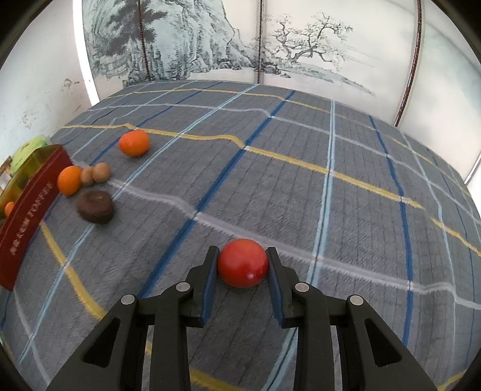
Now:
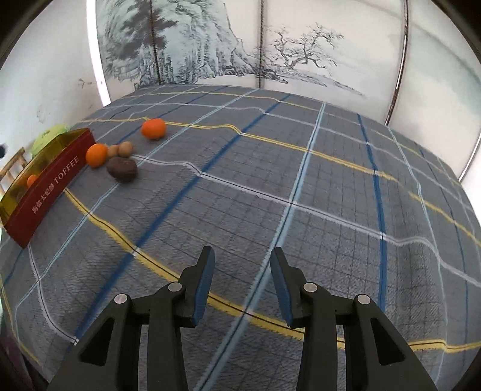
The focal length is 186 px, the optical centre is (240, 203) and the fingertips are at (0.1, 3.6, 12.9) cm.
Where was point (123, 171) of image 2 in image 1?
[93, 213]
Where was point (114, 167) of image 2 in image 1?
[82, 207]
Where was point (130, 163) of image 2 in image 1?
[102, 199]
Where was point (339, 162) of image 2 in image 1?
[364, 188]
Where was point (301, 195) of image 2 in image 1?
[327, 244]
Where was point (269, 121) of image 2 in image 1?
[276, 128]
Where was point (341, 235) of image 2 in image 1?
[371, 296]
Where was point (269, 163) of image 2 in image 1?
[284, 194]
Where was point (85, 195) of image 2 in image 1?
[60, 237]
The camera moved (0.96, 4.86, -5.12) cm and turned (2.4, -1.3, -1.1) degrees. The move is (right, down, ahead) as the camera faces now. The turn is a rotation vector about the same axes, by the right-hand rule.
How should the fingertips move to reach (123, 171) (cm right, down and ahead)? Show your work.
In image 1: (93, 213)
Lens distortion: too large to triangulate
Depth ≈ 18.1 cm
Right of the camera ≈ -13.6 cm
Down from the camera ≈ -3.6 cm
From the fingertips = (right, down, depth) - fingertips = (-13.6, -3.6, 18.1) - (0.1, 3.6, 12.9) = (-13.7, -7.2, 5.2) cm
If I closed now, would that point be between the fingertips? no
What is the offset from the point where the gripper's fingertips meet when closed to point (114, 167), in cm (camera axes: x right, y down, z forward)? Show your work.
In image 1: (82, 207)
Lens distortion: too large to triangulate
Depth ≈ 17.9 cm
Right of the camera ≈ -14.9 cm
Down from the camera ≈ -4.2 cm
From the fingertips = (right, down, depth) - fingertips = (-14.9, -4.2, 17.9) - (0.1, 3.6, 12.9) = (-15.0, -7.8, 5.0) cm
If I closed now, would that point be between the fingertips? no
